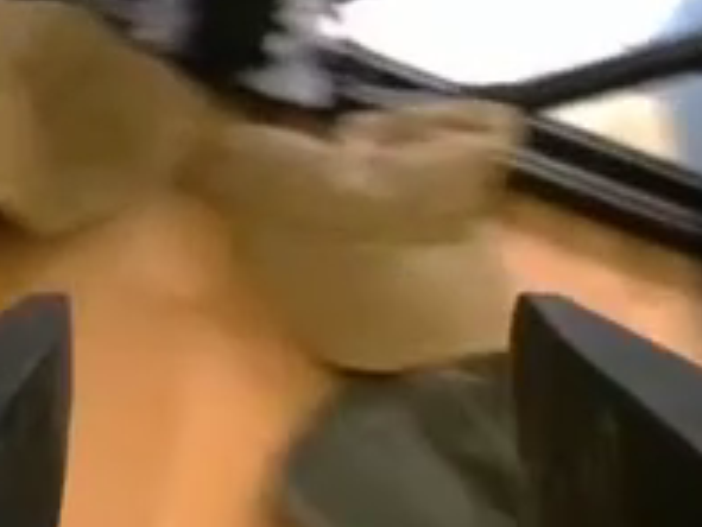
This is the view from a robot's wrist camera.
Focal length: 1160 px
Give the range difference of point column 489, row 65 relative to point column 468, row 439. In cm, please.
31.0 cm.
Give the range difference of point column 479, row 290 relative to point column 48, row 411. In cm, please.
55.8 cm.
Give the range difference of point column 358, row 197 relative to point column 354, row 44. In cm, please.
-16.4 cm.
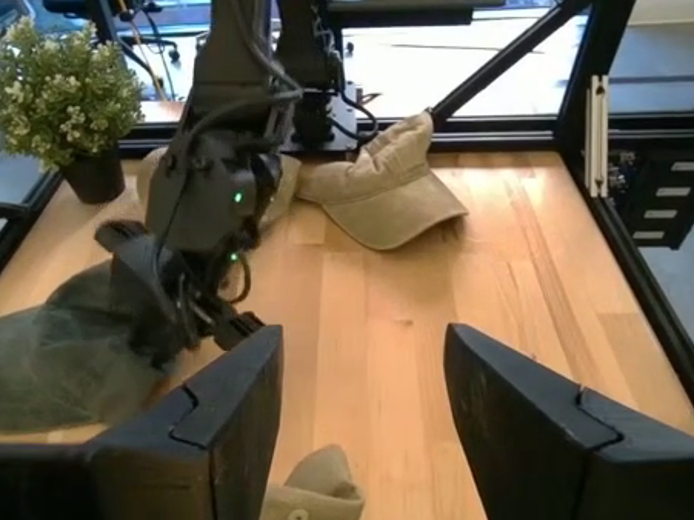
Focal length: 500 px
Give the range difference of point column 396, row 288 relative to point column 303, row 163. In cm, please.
-16.0 cm.
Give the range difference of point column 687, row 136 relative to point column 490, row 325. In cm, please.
21.1 cm.
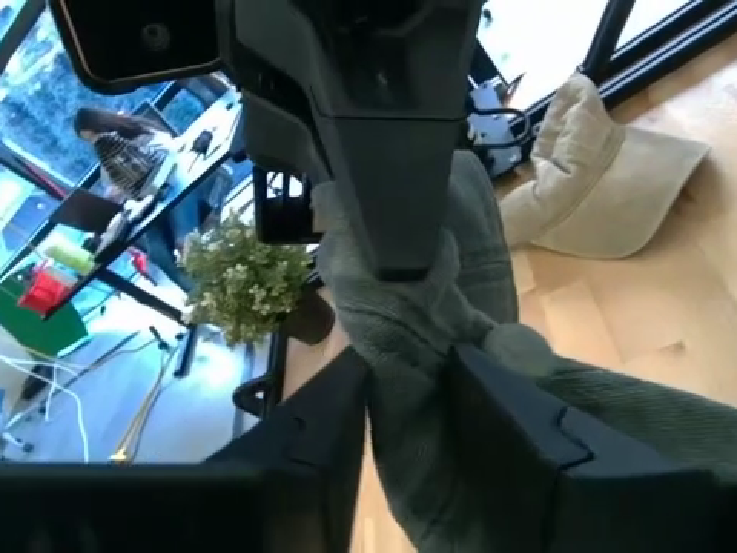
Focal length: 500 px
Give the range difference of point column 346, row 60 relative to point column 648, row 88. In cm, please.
-45.7 cm.
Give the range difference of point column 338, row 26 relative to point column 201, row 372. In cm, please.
-269.7 cm.
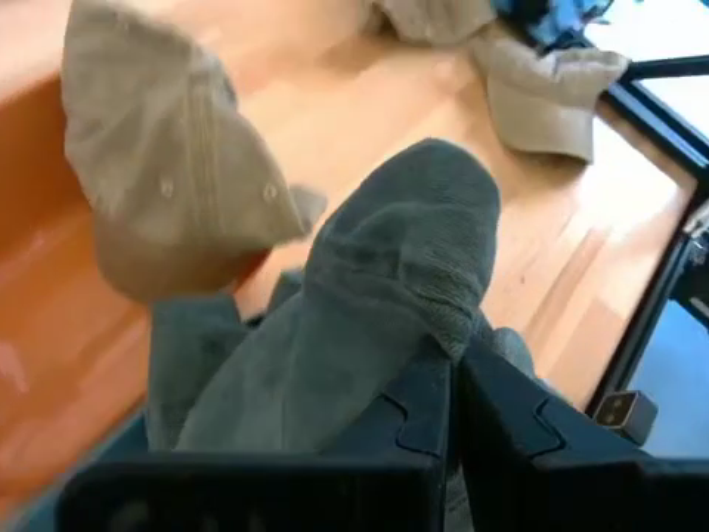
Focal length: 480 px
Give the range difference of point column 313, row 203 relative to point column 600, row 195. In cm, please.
-28.5 cm.
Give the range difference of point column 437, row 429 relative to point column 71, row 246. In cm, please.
-34.6 cm.
